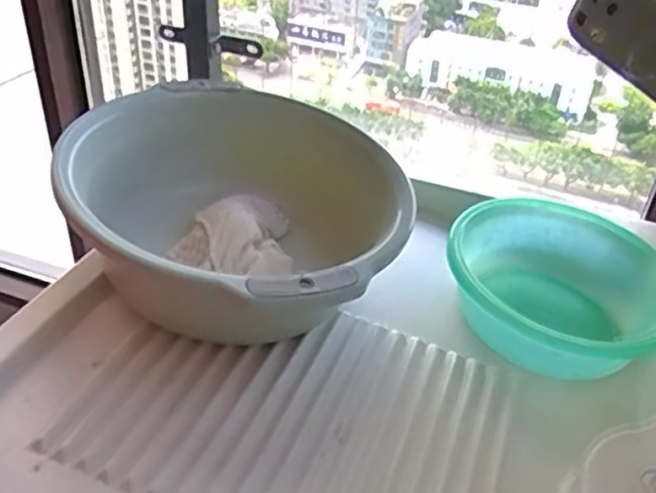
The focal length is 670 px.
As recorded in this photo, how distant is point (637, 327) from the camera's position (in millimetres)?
676

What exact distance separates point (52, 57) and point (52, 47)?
1.6 centimetres

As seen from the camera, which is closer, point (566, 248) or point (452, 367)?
point (452, 367)

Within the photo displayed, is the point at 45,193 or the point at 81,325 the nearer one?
the point at 81,325

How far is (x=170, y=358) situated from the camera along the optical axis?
0.575 meters

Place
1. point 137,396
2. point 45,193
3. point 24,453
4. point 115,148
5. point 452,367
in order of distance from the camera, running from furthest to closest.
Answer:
point 45,193 → point 115,148 → point 452,367 → point 137,396 → point 24,453

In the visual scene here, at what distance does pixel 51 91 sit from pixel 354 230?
1.889 ft

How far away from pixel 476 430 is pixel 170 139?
0.418 metres

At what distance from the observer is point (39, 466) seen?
484 millimetres

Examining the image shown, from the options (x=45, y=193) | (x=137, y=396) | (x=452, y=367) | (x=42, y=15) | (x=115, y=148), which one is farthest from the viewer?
(x=45, y=193)

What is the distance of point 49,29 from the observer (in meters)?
0.968

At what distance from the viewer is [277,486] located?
1.624ft

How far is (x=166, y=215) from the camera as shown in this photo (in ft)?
2.349

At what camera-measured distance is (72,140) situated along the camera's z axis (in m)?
0.594

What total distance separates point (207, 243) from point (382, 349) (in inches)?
7.59

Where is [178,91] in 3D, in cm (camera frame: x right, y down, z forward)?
(-15.5, -16.0, 69.2)

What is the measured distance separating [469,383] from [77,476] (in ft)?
1.091

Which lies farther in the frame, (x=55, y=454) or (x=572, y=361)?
(x=572, y=361)

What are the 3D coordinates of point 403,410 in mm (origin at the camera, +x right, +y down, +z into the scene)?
(65, 141, 573)

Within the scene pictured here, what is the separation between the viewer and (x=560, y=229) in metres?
0.731

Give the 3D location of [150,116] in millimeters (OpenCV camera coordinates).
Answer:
(-183, -133, 689)

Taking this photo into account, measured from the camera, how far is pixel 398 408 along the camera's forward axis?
0.574m

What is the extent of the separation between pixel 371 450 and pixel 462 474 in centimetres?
7.3
